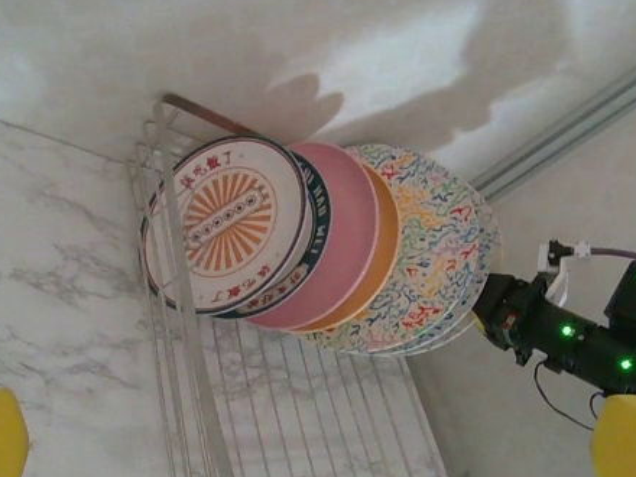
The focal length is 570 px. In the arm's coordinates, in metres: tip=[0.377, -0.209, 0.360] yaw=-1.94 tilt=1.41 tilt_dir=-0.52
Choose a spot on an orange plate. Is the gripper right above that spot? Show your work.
Orange plate: at (373, 281)
Spot straight below the gripper: below the picture
Gap right in the picture ≈ 0.247 m
Gap up in the picture ≈ 0.326 m
Picture right, in the arm's axes = (cos(yaw), sin(yaw)) = (cos(-1.94), sin(-1.94)) = (-0.361, -0.933)
Picture up, in the arm's axes = (-sin(yaw), cos(yaw)) = (0.933, -0.361)
Move = gap right × picture right + gap up × picture up = 0.247 × (-0.361, -0.933) + 0.326 × (0.933, -0.361) = (0.215, -0.348) m
Goal = tip + move = (0.377, -0.209) + (0.215, -0.348) = (0.592, -0.557) m
Distance to move = √(0.215² + (-0.348)²) = 0.409 m
Lined up (within 0.02 m)? 0.409 ≥ 0.02, so no
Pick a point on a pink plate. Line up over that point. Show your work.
Pink plate: at (344, 262)
Spot straight below the gripper: below the picture
Gap right in the picture ≈ 0.207 m
Gap up in the picture ≈ 0.322 m
Picture right, in the arm's axes = (cos(yaw), sin(yaw)) = (cos(-1.94), sin(-1.94)) = (-0.361, -0.933)
Picture up, in the arm's axes = (-sin(yaw), cos(yaw)) = (0.933, -0.361)
Move = gap right × picture right + gap up × picture up = 0.207 × (-0.361, -0.933) + 0.322 × (0.933, -0.361) = (0.226, -0.309) m
Goal = tip + move = (0.377, -0.209) + (0.226, -0.309) = (0.603, -0.518) m
Distance to move = √(0.226² + (-0.309)²) = 0.383 m
Already lined up (within 0.02 m)? 0.383 ≥ 0.02, so no
